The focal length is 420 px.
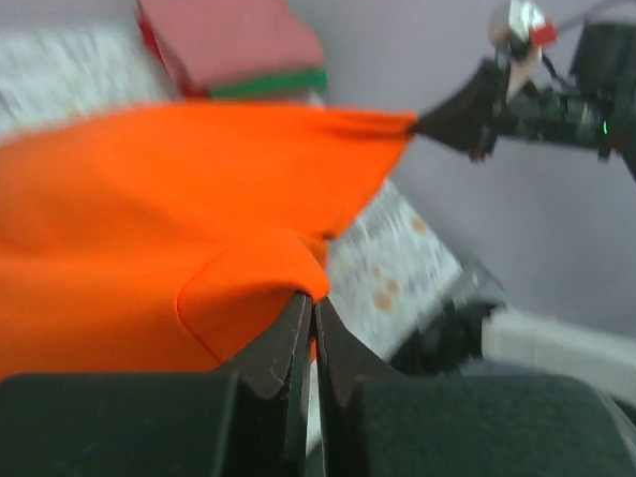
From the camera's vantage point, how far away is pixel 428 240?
824mm

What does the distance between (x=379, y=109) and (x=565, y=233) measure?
0.415 metres

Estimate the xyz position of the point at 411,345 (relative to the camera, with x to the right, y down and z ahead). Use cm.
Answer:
(15.0, 17.2, 67.1)

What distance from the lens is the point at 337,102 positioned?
903mm

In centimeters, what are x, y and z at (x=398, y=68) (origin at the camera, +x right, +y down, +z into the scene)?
(15.0, -31.9, 79.3)

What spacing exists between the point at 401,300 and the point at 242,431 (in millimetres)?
695

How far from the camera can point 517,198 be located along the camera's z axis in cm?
76.2

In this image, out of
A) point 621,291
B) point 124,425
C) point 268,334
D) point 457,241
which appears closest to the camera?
point 124,425

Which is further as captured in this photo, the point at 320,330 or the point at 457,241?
the point at 457,241

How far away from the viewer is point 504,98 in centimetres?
42.3

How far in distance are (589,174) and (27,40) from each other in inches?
34.90

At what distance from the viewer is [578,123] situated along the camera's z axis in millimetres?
416

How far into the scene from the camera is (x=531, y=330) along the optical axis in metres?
0.522

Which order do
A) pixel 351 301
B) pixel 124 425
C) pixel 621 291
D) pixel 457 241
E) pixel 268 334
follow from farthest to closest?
pixel 457 241, pixel 621 291, pixel 351 301, pixel 268 334, pixel 124 425

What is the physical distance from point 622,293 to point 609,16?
441mm

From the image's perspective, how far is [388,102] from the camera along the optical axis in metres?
0.833

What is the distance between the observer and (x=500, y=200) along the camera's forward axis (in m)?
0.783

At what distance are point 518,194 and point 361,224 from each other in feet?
0.943

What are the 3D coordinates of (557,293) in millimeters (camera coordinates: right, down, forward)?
(455, 104, 795)

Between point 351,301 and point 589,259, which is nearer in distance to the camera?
point 351,301

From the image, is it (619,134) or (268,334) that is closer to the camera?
(268,334)

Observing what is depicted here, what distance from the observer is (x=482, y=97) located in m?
0.432

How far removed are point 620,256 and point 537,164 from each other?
0.205 meters
